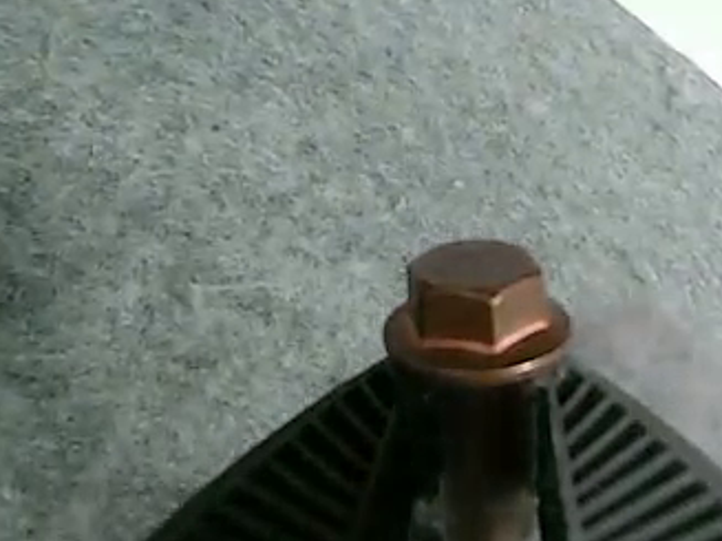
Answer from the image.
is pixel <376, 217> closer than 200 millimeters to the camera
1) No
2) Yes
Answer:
1)
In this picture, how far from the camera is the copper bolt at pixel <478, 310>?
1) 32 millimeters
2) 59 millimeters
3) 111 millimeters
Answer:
3)
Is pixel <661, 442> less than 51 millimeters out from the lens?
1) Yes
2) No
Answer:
2)
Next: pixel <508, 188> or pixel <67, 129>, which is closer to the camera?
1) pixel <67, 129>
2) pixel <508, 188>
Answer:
1)
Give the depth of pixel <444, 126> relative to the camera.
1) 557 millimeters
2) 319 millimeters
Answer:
2)
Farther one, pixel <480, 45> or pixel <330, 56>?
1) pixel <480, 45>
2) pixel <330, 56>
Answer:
1)
